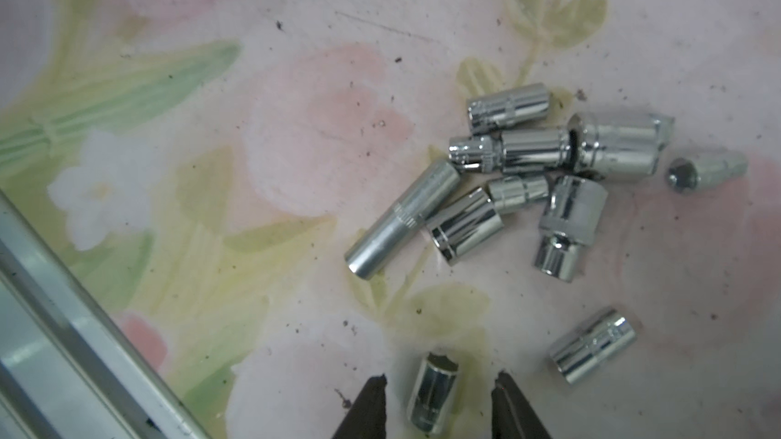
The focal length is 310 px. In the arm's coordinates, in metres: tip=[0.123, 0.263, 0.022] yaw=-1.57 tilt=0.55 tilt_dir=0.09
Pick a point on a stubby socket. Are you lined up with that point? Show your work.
Stubby socket: pixel (570, 220)
Where the gripper would land: (438, 385)
Gap right in the image ≈ 0.040 m
Gap up in the image ≈ 0.050 m
Image right, in the arm's axes = (cos(yaw), sin(yaw)) = (cos(-1.57), sin(-1.57)) = (0.001, -1.000)
Image up, in the arm's axes = (-sin(yaw), cos(yaw)) = (1.000, 0.001)
Move = gap right × image right + gap up × image up = 0.040 × (0.001, -1.000) + 0.050 × (1.000, 0.001) = (0.050, -0.040) m
Goal = tip + move = (0.123, 0.263) + (0.050, -0.040) = (0.173, 0.223) m
Distance to move = √(0.050² + (-0.040)²) = 0.064 m
Lined up (within 0.02 m)? 0.064 ≥ 0.02, so no
